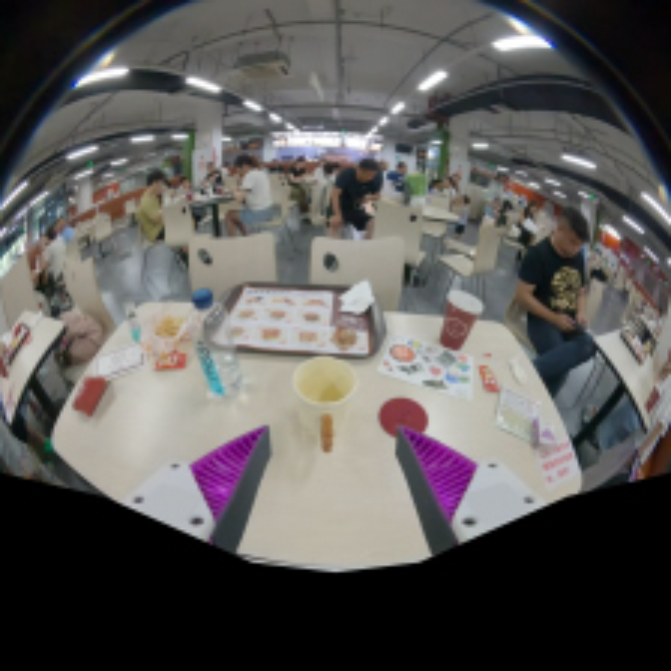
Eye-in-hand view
pixel (121, 295) distance from viewpoint:
215.4 centimetres
nearer item, pixel (474, 369) vs the table at (316, 510):
the table at (316, 510)
pixel (483, 393) range from camera:
48.2 centimetres
